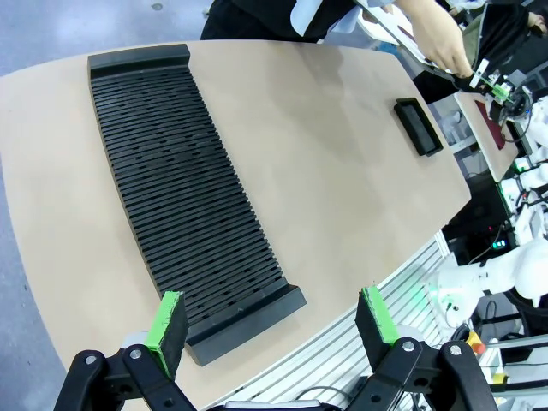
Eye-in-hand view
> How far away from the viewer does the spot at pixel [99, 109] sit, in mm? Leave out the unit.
388
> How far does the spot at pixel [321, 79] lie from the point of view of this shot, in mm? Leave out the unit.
695
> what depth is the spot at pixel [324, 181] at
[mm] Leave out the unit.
590
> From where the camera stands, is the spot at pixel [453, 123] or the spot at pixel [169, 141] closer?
spot at pixel [169, 141]
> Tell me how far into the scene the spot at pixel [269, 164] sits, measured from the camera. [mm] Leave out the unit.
534
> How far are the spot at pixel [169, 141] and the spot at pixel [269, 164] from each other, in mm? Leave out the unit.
181
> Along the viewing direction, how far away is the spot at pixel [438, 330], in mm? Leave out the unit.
864
